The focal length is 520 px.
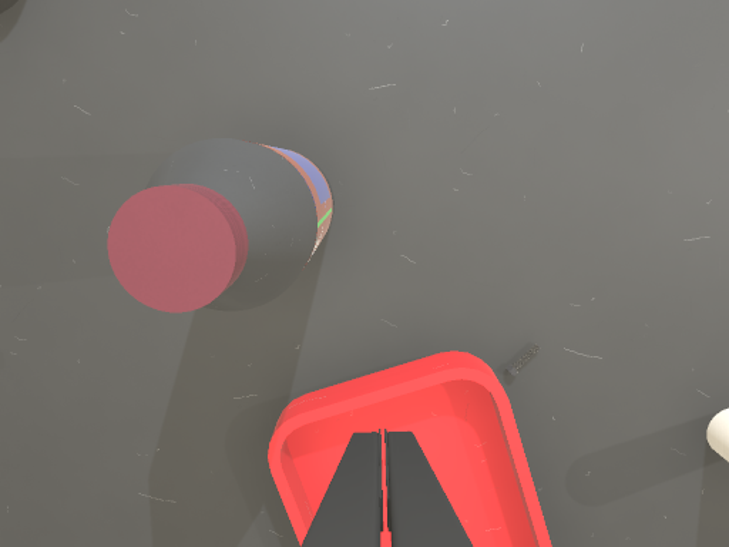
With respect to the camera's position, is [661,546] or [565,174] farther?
[661,546]

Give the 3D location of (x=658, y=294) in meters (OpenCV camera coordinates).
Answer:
(0.159, 0.011, 0.285)

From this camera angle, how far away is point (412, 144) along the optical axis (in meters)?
0.270

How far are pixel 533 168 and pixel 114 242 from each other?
214 mm

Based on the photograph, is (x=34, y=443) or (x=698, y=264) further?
(x=34, y=443)

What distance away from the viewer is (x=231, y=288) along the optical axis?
0.486 feet

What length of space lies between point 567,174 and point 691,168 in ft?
0.209

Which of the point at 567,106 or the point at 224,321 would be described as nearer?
the point at 567,106

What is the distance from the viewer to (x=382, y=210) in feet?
0.907

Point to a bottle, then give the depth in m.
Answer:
(207,234), 0.122 m

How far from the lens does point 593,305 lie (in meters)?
0.286

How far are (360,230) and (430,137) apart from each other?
0.060 m

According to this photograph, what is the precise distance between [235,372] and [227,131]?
0.430 feet

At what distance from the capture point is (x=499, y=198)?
275mm

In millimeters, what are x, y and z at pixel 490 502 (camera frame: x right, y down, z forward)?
(74, 134, 307)

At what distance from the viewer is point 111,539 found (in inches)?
12.48

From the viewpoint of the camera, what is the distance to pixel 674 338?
0.950 feet

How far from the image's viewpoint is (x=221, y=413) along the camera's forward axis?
11.82 inches
